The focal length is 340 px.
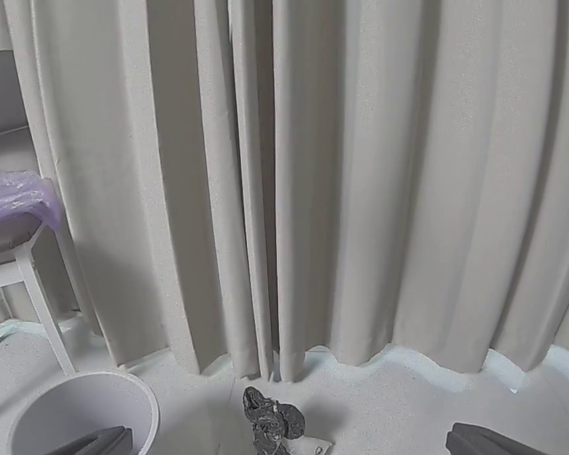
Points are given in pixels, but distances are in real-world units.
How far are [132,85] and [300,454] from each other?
2.377 feet

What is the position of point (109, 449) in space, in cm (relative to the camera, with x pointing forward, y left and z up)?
(6.8, 4.3, -5.3)

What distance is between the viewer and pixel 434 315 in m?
0.722

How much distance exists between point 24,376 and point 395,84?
109.8 centimetres

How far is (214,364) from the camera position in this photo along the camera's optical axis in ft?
2.659

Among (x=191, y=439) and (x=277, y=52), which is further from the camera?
(x=191, y=439)

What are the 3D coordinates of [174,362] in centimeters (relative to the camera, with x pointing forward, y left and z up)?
(82.0, 28.7, -34.5)

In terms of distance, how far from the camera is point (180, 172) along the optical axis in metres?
0.608

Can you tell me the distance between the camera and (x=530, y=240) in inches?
23.95

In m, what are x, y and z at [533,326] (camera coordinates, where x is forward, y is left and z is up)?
(0.654, -0.567, -0.214)

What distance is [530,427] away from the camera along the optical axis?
1.892ft

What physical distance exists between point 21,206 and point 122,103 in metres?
0.274

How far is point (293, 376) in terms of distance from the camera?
2.391 feet

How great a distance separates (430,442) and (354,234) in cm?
45.3

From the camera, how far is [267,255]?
65.1 cm

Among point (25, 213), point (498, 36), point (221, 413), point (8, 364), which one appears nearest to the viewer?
point (498, 36)

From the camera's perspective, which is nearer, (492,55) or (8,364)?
(492,55)

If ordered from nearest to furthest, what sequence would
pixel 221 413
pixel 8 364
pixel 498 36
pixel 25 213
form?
pixel 498 36
pixel 25 213
pixel 221 413
pixel 8 364

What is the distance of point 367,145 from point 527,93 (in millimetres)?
287

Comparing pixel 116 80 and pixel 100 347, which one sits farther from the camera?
pixel 100 347

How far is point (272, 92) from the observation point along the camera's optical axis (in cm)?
54.0

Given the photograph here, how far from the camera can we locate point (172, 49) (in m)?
0.527

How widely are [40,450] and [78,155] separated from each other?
20.44 inches
